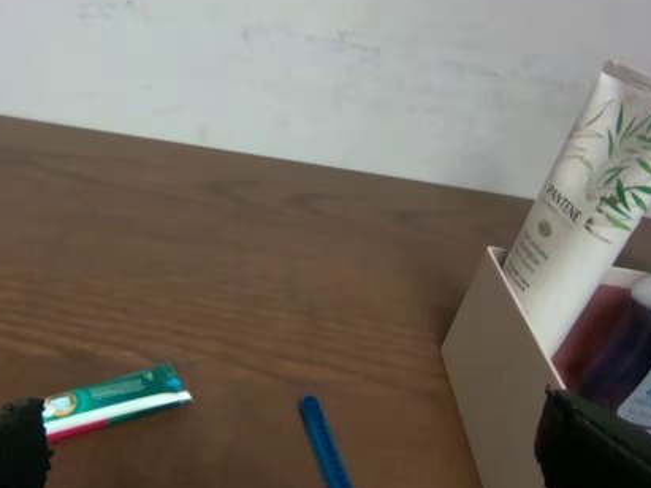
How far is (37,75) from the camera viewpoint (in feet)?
1.74

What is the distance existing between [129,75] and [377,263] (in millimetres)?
336

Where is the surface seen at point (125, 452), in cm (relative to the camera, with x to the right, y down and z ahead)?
(-10.2, 10.7, 25.6)

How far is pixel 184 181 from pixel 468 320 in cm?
31.1

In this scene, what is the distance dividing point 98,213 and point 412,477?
32.4 cm

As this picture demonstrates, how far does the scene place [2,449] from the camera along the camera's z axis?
80 mm

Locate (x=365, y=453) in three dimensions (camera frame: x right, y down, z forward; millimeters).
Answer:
(22, 117, 291)

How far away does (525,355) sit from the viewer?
27.0 cm

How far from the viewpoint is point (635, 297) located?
0.30 m

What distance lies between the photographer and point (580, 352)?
37.6 cm

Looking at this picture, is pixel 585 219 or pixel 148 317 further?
pixel 148 317

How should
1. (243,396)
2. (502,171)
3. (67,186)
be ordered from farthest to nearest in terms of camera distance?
(502,171), (67,186), (243,396)

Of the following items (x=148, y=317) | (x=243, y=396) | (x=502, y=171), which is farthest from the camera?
(x=502, y=171)

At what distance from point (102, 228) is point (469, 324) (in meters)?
0.29

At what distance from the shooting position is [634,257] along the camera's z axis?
0.59m

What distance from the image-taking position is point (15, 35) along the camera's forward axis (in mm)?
506

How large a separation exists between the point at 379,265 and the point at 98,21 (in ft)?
1.23

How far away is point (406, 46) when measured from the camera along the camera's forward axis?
1.809ft

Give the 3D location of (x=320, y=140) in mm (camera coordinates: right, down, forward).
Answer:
(-7, -121, 602)

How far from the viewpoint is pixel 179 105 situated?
22.15 inches

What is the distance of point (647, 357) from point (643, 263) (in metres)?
0.32

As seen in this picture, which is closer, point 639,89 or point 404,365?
point 639,89

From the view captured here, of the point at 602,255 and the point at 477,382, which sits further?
the point at 477,382
